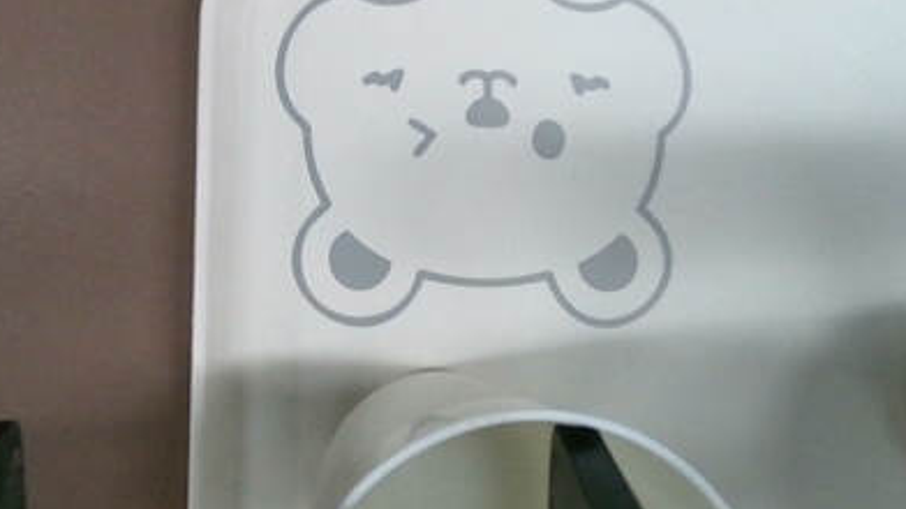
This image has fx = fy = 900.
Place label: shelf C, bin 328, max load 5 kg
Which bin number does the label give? The label gives bin 328.
gripper to the tray at <796, 100>: go left or go right? From what I can see, right.
Depth estimate for the tray at <796, 100>, please. Give it in mm. It's roughly 227 mm from the lens.
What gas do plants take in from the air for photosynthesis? Carbon dioxide.
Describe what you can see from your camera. A pale, cream-coloured surface with a grey cartoon animal face printed on it lies on a brown background, and the face appears upside down. Below the face is the rim of a whitish round container, with a dark finger-like shape reaching over it.
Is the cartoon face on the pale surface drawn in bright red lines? No, the lines are grey.
